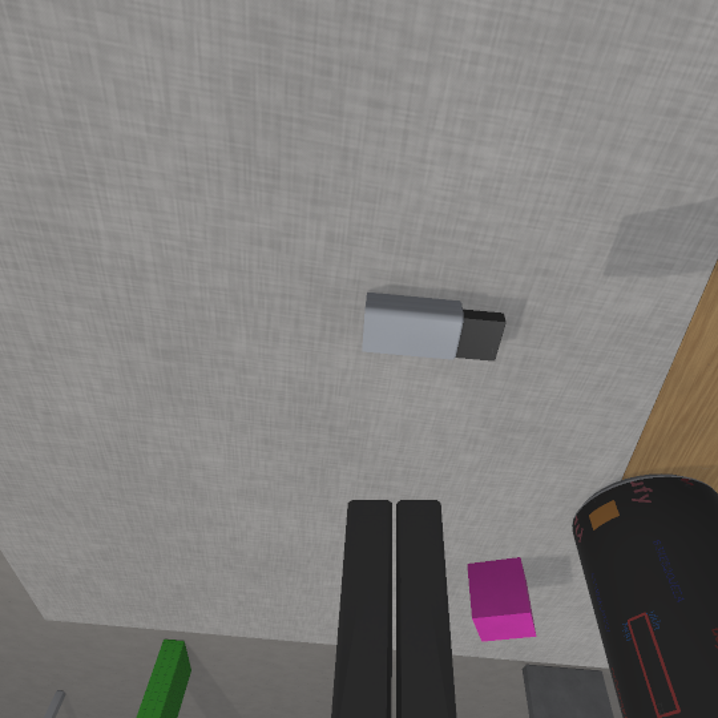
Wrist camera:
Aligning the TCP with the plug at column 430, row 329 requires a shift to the right.
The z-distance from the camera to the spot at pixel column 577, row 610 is 345 millimetres.
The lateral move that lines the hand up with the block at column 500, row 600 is 58 millimetres right.
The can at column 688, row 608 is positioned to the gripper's right.
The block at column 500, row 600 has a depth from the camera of 286 millimetres.
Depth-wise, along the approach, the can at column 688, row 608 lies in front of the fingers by 20 millimetres.
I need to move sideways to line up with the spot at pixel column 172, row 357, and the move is 91 millimetres left.
